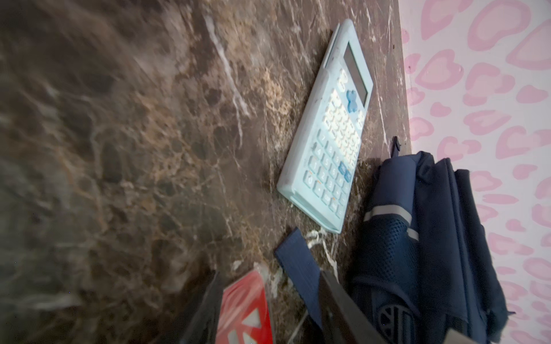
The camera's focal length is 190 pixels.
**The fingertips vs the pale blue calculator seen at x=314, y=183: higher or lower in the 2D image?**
lower

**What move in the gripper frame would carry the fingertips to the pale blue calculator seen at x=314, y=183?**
3.3 cm to the right, 2.1 cm up, 5.5 cm forward

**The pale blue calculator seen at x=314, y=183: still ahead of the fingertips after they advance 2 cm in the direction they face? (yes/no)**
yes

